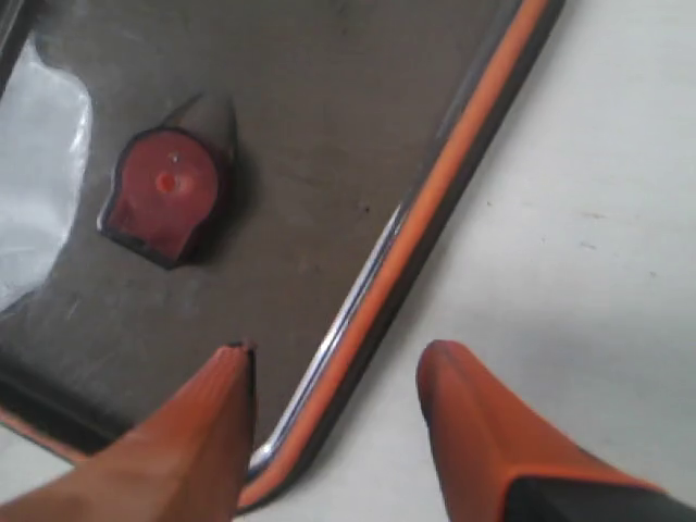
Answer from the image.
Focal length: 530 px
camera to pixel 660,54 distance pls Answer: about 6.2 inches
Going by depth from the camera, is pixel 81,493 the nearer one relative to pixel 33,127? Answer: yes
Estimate the extra distance from the camera to pixel 493,308 compared with pixel 433,361. Answer: about 2.2 inches
